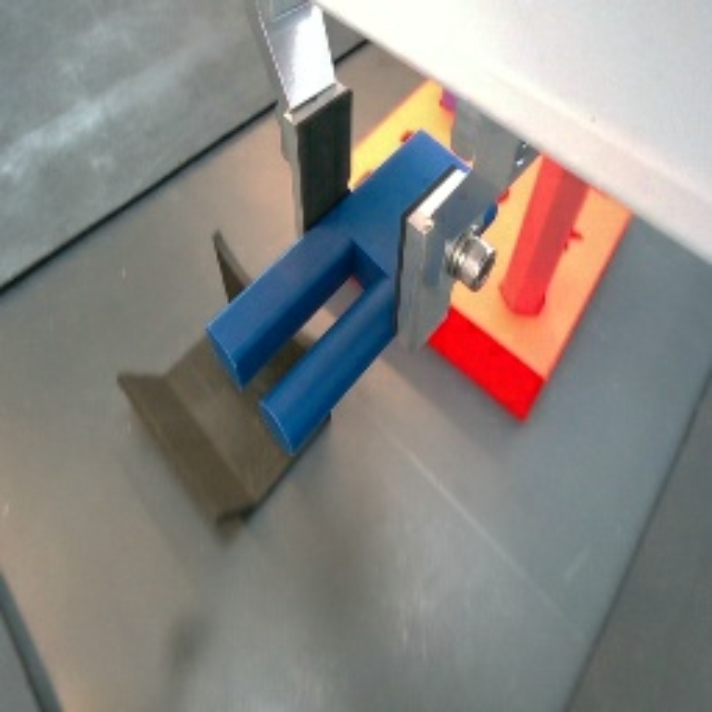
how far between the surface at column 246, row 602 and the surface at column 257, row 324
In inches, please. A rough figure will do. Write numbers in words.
eight inches
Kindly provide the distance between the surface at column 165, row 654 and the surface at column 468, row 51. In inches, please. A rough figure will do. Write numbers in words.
twelve inches
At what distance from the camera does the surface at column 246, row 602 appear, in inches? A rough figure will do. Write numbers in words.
eleven inches
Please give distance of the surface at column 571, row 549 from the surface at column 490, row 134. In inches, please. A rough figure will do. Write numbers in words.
eleven inches
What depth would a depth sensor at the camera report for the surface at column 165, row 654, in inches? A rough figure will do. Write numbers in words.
eleven inches
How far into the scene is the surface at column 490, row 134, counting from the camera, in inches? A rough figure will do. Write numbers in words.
four inches
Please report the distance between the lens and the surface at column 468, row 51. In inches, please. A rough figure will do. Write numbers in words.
three inches
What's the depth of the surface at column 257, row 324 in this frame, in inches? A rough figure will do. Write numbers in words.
five inches
